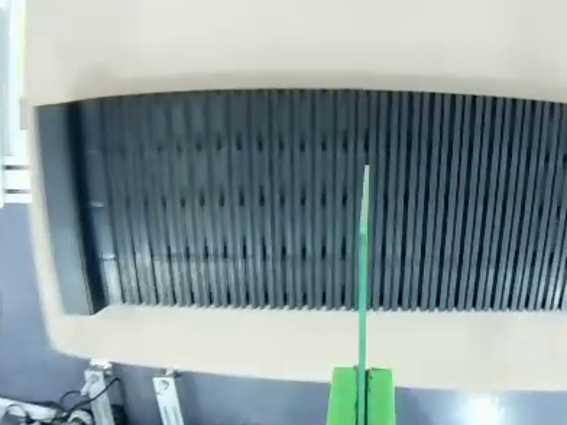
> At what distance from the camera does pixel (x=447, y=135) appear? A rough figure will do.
372 millimeters
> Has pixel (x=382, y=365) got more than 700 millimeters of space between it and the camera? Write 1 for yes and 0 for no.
0
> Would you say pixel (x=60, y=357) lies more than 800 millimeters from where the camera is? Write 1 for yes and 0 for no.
1
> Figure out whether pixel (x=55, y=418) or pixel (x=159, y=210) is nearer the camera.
Pixel (x=159, y=210)
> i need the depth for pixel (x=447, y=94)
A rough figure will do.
363 millimeters
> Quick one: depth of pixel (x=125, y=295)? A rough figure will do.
436 millimeters
